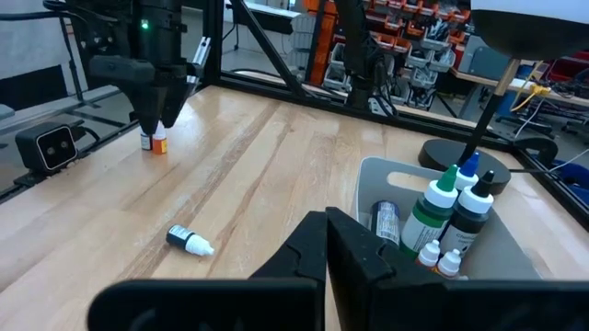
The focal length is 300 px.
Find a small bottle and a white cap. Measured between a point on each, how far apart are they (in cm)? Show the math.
Small bottle: at (182, 238), depth ≈ 28.5 cm
White cap: at (430, 251), depth ≈ 28.7 cm
Gap across the image ≈ 23.9 cm
Depth gap = 28.7 - 28.5 = 0.2 cm
Total distance = sqrt(gap across the image^2 + depth gap^2) = sqrt(23.9^2 + 0.2^2) = 23.9 cm
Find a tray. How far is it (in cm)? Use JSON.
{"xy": [495, 260], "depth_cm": 27.5}
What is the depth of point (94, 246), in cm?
27.8
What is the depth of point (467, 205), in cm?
28.3
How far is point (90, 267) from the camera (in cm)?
26.0
